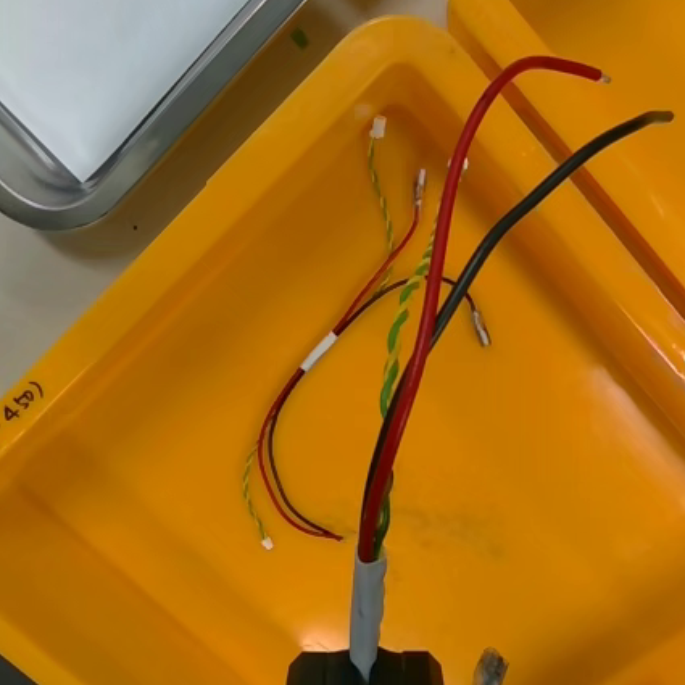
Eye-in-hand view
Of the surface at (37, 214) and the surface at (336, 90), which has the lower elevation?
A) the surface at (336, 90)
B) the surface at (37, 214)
B
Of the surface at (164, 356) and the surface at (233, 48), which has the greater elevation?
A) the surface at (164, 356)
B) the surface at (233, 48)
B
